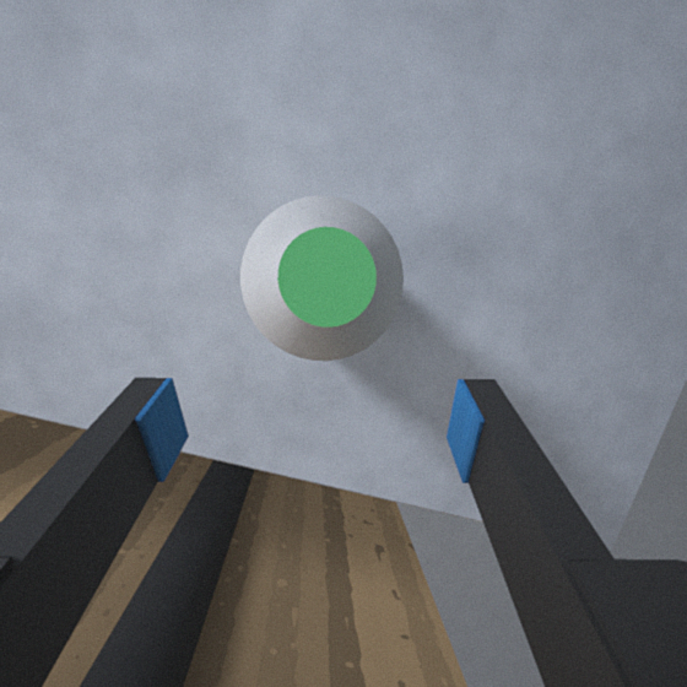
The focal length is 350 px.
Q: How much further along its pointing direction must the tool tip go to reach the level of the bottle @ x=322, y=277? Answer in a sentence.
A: The remaining forward travel before the fingers are even with the bottle @ x=322, y=277 is 0.6 inches.
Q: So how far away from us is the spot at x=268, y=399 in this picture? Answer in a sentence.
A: The scene depth at the spot at x=268, y=399 is 10.2 inches.
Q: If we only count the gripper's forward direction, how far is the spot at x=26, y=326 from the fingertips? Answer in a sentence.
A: Measured along the approach axis, the fingertips are short of the spot at x=26, y=326 by 4.9 inches.
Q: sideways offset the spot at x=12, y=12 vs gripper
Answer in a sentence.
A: The left-right offset of the spot at x=12, y=12 with respect to the end effector is 7.5 inches to the left.
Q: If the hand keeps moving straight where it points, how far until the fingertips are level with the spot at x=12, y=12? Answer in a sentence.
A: Projected onto the approach axis, the distance from the fingertips to the spot at x=12, y=12 comes to 7.5 inches.
